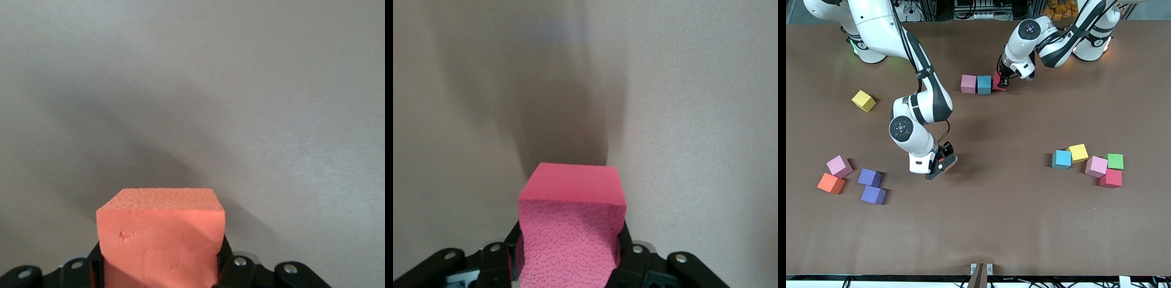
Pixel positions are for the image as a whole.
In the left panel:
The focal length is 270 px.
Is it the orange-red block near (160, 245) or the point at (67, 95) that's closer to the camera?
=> Comparing the orange-red block near (160, 245) and the point at (67, 95), the smaller distance from the camera belongs to the orange-red block near (160, 245).
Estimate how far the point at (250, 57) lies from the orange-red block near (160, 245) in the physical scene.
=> The vector from the orange-red block near (160, 245) to the point at (250, 57) has a length of 15.4 cm.
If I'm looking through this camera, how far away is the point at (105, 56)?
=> The point at (105, 56) has a depth from the camera of 22.1 cm.
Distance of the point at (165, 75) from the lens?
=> The distance from the camera to the point at (165, 75) is 21.6 cm.
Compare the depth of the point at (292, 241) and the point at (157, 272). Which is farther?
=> Between the point at (157, 272) and the point at (292, 241), the one that lies farther from the camera is the point at (292, 241).
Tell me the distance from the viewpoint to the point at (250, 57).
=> The scene depth at the point at (250, 57) is 20.8 cm.
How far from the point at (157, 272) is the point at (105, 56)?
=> Taking depth into account, the point at (105, 56) and the point at (157, 272) are 17.5 cm apart.
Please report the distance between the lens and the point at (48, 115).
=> The point at (48, 115) lies at roughly 22.9 cm from the camera.
